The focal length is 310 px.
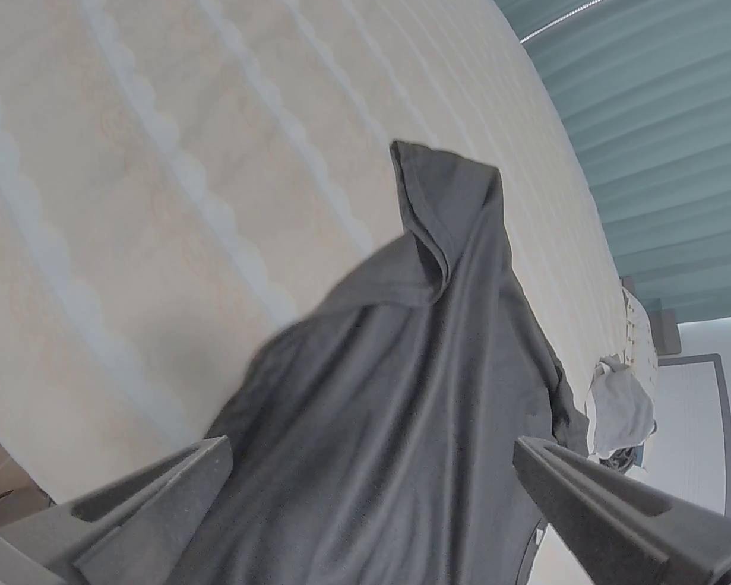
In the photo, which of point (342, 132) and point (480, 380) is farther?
point (480, 380)

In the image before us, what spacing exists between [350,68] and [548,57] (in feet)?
4.82

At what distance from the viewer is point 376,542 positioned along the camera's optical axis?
16.6 cm

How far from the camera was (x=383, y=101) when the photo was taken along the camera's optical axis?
24.5 centimetres

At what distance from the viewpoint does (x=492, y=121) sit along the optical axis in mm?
404

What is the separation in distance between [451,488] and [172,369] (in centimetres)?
21.8

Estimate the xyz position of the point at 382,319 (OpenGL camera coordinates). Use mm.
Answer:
(11, -17, -196)

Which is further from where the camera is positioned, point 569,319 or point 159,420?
point 569,319

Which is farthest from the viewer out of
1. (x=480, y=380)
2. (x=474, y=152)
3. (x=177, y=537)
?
(x=474, y=152)

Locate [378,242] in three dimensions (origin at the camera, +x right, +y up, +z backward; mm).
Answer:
(9, 35, -213)

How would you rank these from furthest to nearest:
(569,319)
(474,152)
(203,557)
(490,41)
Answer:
(490,41) > (569,319) > (474,152) > (203,557)

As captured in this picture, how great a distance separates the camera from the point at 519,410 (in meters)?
0.30

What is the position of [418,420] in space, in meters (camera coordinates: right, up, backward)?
(0.036, -0.087, -0.199)

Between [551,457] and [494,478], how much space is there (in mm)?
240

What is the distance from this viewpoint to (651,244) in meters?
1.22

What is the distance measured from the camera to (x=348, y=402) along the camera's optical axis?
171 mm

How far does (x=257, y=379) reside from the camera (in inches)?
5.61

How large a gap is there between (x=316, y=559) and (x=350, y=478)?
0.05 metres

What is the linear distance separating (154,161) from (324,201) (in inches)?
3.95

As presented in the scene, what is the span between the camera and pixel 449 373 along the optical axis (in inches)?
9.10

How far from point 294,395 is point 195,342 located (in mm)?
55

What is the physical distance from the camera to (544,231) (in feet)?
1.52

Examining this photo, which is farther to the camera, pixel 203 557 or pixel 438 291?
pixel 438 291
